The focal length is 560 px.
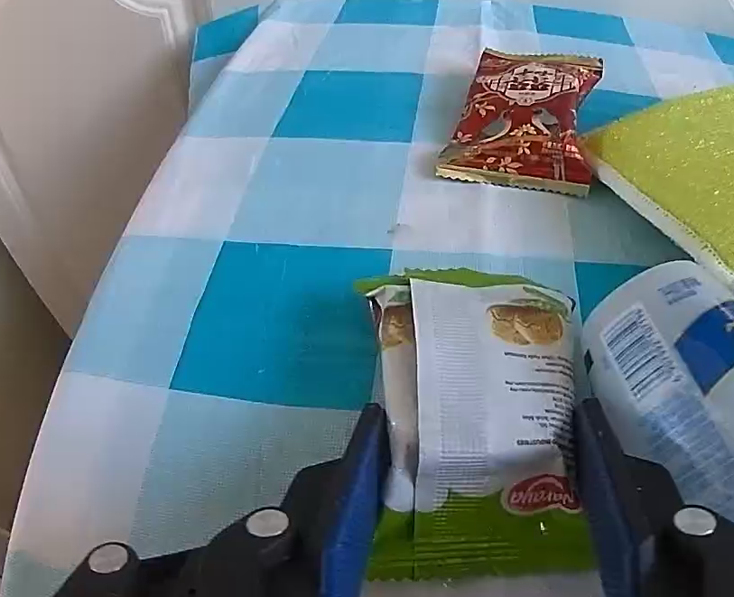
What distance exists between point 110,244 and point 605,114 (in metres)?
0.471

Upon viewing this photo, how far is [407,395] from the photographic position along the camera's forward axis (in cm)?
11.5

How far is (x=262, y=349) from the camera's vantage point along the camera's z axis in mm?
151

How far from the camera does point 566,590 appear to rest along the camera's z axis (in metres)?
0.104

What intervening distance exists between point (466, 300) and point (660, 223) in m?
0.070

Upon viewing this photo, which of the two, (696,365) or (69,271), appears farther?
(69,271)

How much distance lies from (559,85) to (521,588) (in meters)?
0.175

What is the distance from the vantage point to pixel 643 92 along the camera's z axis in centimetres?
22.4

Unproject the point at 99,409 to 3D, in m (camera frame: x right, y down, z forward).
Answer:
(-0.077, 0.031, 0.142)

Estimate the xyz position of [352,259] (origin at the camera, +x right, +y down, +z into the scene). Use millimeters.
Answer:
(-4, -12, 169)

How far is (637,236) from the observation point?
16.6 cm

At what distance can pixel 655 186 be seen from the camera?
0.151 meters

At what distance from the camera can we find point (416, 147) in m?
0.202

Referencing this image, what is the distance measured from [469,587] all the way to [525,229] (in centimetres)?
11.1

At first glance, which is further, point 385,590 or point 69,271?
point 69,271

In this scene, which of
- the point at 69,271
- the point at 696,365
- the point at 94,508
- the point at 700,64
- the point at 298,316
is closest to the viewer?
the point at 696,365

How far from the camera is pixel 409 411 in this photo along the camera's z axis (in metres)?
0.113

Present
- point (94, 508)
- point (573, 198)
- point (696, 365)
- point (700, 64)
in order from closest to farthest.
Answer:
point (696, 365) < point (94, 508) < point (573, 198) < point (700, 64)

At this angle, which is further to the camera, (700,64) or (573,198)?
(700,64)

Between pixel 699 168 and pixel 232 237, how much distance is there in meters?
0.152

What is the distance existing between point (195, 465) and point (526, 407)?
82 millimetres

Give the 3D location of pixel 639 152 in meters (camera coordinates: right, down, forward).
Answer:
(0.088, -0.048, 0.161)

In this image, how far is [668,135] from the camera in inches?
6.28
